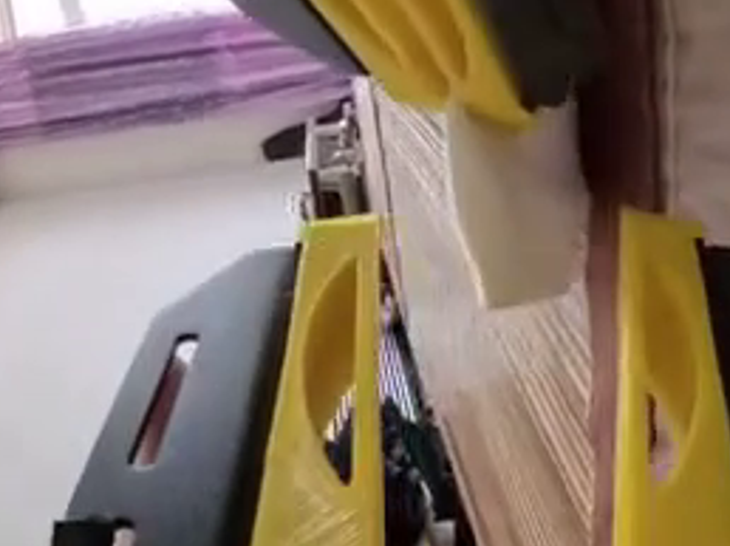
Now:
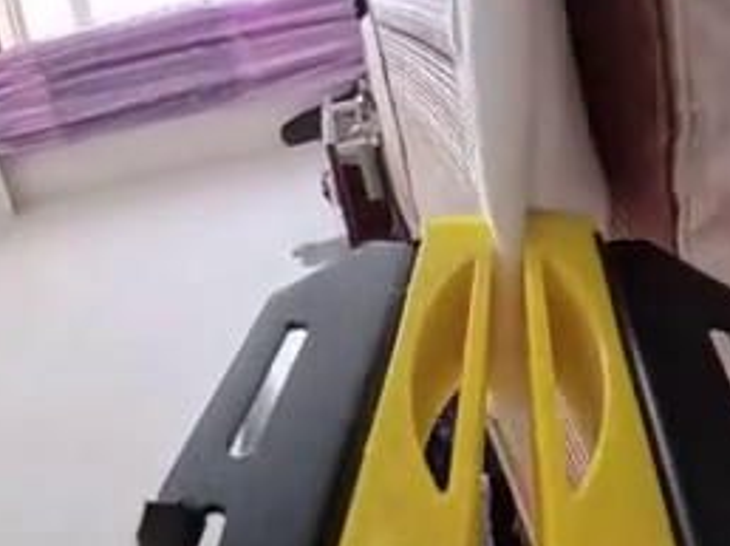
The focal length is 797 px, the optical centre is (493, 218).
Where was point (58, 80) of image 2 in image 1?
[42, 78]
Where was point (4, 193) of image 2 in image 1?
out of view
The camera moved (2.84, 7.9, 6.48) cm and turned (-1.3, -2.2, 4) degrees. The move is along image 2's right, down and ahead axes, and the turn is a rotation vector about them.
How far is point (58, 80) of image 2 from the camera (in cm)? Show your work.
Same point in image 1: (42, 78)
Lens distortion: too large to triangulate
Depth ≈ 499.2 cm
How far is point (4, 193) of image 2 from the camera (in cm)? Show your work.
Same point in image 1: out of view, so can't triangulate
Depth ≈ 519.1 cm
